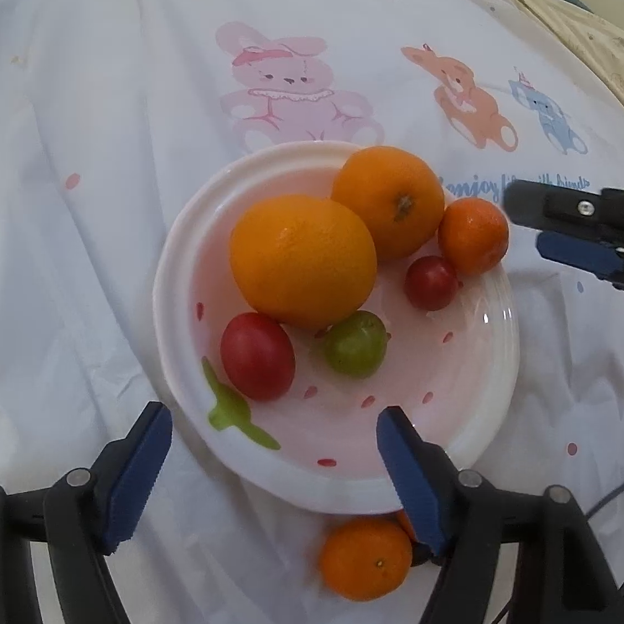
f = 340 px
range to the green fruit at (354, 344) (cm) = 14.9
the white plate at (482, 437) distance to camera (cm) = 14.4
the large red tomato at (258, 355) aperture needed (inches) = 1.2
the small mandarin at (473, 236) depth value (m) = 0.150
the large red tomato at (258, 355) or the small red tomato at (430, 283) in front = large red tomato
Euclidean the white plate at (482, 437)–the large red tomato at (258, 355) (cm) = 12.3
